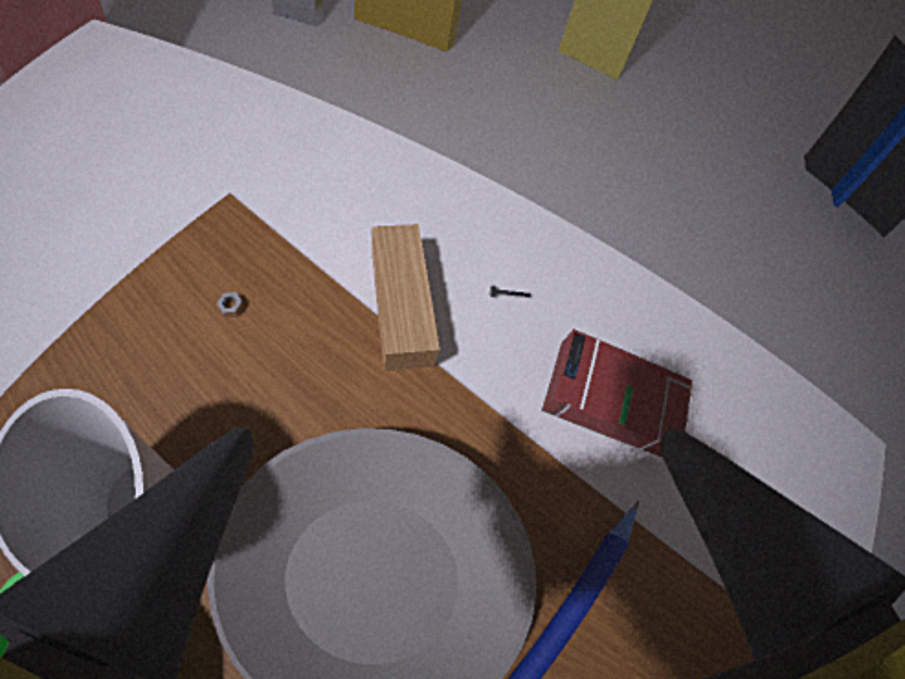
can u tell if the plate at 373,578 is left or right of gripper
Left, I think.

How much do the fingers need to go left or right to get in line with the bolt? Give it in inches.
Roughly 1.8 inches to the right.

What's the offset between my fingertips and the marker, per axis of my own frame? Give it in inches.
Head 2.5 inches to the right, 6.2 inches down and 1.8 inches forward.

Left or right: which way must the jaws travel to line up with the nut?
My answer: left.

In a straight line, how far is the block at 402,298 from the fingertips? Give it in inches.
roughly 6.8 inches

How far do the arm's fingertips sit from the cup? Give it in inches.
Approximately 7.8 inches.

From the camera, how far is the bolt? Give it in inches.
That's 11.1 inches.

